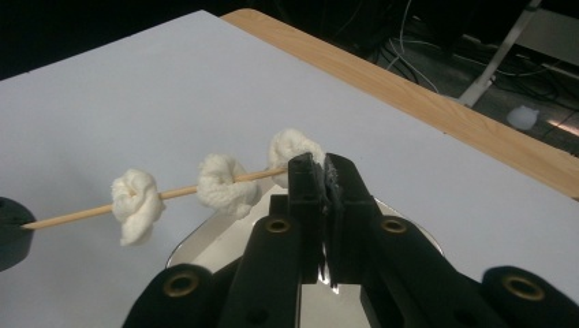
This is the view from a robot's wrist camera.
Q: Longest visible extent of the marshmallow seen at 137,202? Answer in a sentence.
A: I'd say 2.4cm.
